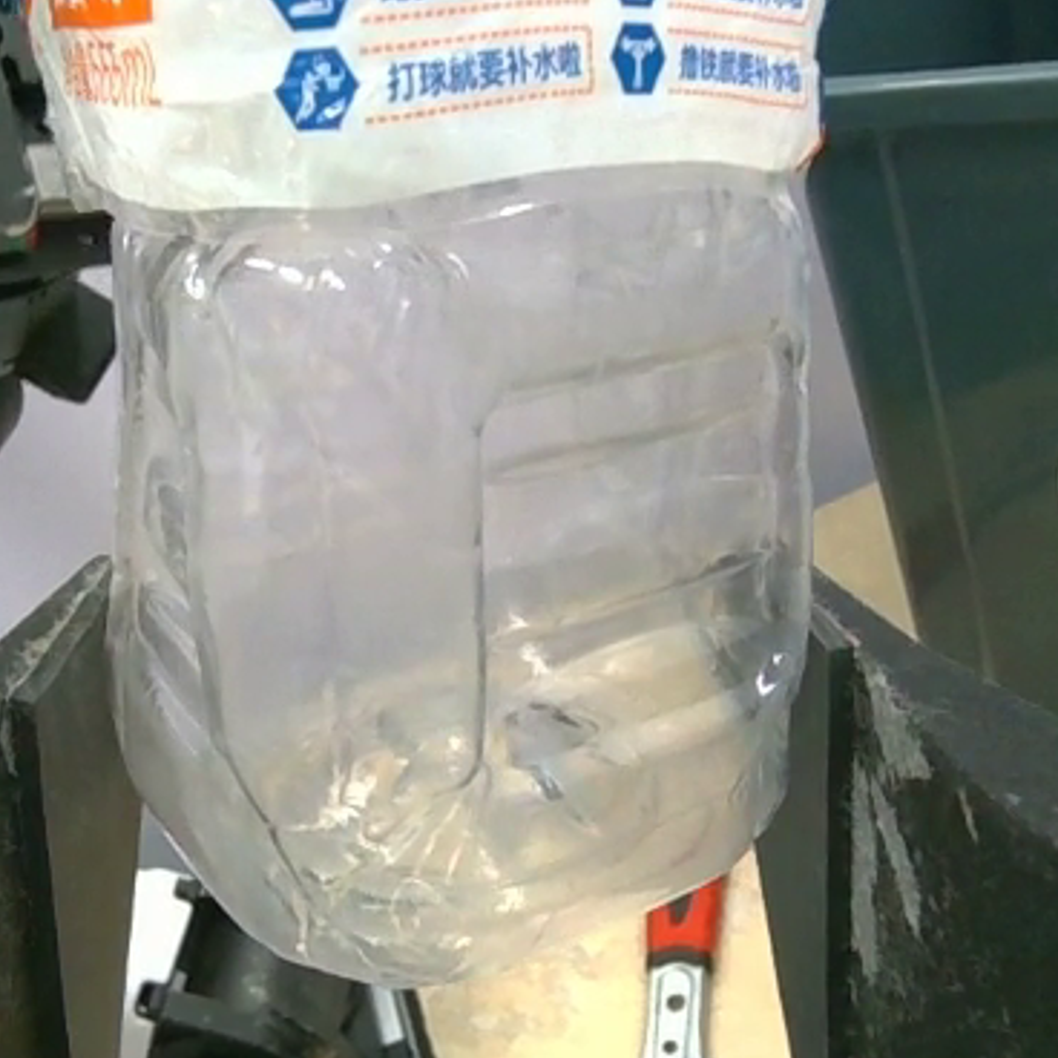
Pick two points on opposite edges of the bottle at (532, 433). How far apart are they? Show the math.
Physical size ~ 7.5 cm
Edges: (123, 429), (804, 436)
Apparent size = sqrt((804 - 123)**2 + (436 - 429)**2) = 681 px
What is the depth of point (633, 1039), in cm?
57.7
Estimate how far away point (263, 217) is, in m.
0.116
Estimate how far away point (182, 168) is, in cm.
11.5
